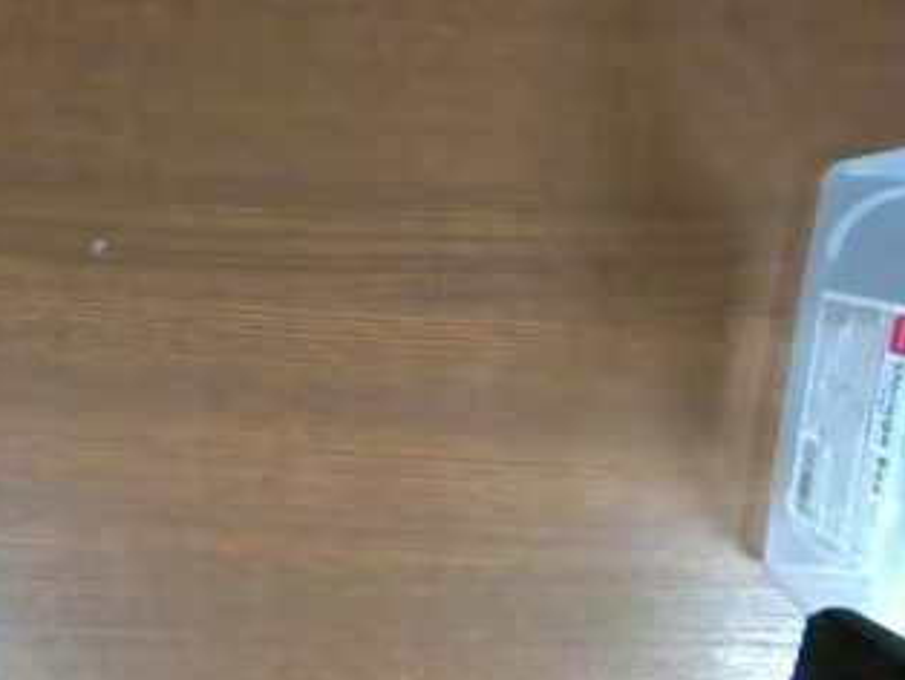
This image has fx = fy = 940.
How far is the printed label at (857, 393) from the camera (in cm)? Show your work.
Physical span ≈ 8.1 cm
Endpoints: (832, 549), (872, 302)
Apparent span = sqrt((872 - 832)^2 + (549 - 302)^2) = 250 px
Depth = focal length * physical span / apparent span = 940 * 8.1 / 250 = 30.5 cm
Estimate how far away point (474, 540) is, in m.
0.363
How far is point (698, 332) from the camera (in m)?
0.354
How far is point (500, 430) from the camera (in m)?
0.357
